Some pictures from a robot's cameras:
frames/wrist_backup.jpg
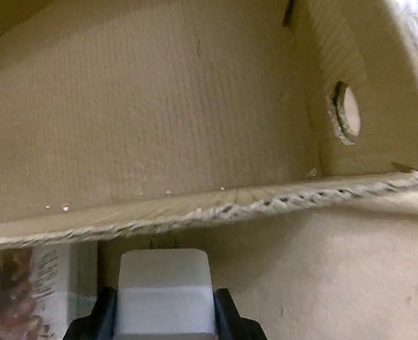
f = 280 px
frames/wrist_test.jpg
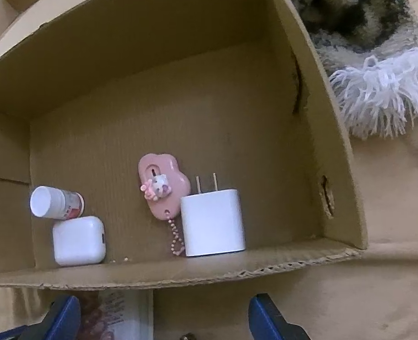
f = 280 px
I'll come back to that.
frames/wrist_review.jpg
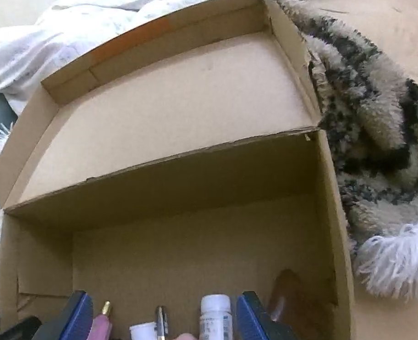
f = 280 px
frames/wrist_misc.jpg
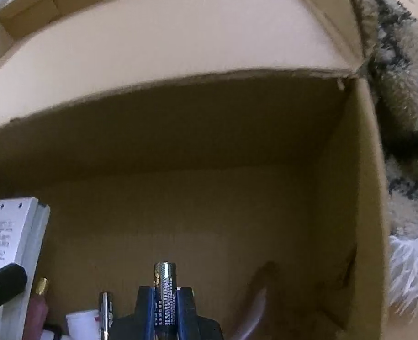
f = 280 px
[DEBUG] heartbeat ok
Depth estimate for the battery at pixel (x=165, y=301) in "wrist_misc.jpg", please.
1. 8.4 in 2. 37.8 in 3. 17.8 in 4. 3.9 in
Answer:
4
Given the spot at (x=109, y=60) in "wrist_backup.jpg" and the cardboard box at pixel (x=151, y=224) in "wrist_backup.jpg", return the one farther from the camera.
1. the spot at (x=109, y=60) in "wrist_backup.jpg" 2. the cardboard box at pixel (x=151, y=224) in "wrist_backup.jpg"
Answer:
1
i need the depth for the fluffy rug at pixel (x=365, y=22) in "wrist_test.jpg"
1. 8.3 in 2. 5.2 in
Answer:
1
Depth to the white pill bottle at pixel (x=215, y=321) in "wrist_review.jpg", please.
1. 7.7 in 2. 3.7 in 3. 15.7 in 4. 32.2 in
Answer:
1
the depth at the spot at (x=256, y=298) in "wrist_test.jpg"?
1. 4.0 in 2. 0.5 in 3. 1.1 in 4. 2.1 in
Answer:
1
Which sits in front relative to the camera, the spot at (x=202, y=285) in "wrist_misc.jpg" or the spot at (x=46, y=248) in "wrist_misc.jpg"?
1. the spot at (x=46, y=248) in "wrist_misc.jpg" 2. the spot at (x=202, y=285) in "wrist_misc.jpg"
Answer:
2
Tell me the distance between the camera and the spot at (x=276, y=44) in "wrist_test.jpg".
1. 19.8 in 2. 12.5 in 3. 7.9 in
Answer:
3
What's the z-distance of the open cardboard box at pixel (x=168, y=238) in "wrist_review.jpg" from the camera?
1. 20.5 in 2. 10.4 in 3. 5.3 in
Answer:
2
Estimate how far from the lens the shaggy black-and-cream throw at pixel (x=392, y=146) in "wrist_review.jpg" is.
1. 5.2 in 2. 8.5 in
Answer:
2
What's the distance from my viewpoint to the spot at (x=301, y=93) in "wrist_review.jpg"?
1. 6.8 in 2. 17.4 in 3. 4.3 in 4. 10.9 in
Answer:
1
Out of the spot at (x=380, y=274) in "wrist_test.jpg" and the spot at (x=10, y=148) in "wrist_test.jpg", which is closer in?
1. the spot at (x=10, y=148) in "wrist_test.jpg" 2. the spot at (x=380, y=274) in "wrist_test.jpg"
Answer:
2
